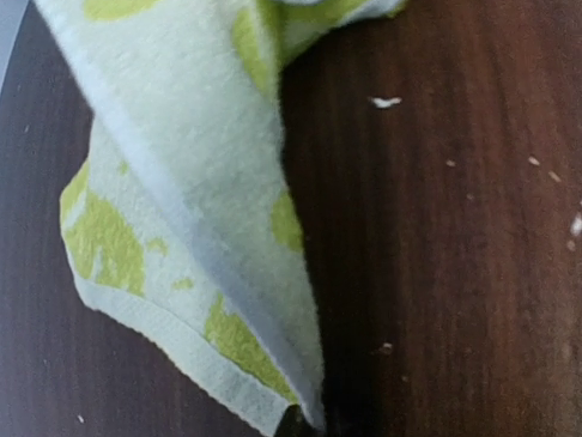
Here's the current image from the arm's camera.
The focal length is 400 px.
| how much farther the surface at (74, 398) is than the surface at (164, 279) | 5.3 centimeters. |
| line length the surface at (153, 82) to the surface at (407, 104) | 6.0 centimeters. |
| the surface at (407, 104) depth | 9.5 centimeters. |
